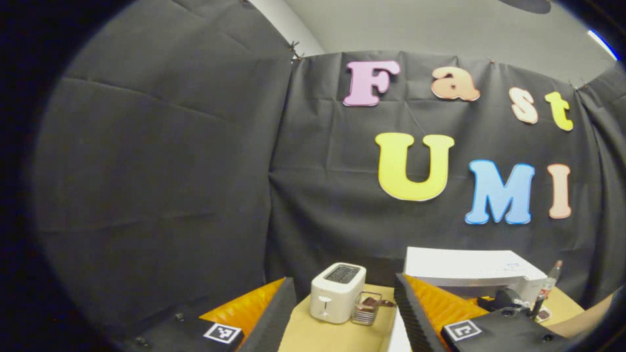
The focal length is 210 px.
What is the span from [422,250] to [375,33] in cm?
265.1

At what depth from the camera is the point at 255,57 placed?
2.710 ft

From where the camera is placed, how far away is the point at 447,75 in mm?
833

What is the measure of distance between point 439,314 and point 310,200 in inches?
34.21

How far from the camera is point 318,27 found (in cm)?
212.1

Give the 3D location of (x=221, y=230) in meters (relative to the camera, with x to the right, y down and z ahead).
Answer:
(-0.356, 0.226, 0.722)

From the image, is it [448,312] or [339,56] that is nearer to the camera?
[448,312]

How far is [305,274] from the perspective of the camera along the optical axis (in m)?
0.935

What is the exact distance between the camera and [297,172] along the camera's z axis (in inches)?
38.19

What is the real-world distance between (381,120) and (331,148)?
0.942 ft

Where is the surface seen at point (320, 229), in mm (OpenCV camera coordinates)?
(28, 271, 909)

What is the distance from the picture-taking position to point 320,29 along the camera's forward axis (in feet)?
7.047

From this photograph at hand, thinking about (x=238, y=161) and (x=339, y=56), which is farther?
(x=339, y=56)

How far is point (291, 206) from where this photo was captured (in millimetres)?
967

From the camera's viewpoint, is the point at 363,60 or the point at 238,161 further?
the point at 363,60

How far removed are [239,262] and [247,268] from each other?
0.220 feet

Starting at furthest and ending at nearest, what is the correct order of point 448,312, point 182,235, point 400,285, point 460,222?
point 460,222 → point 182,235 → point 400,285 → point 448,312

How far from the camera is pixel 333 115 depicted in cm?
100.3

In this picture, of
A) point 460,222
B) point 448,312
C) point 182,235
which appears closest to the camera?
point 448,312

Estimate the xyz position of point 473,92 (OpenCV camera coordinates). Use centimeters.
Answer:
(79.5, -50.7, 76.1)

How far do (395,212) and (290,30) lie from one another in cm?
241.7

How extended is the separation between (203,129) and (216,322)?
0.734m

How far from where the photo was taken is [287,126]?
1013mm
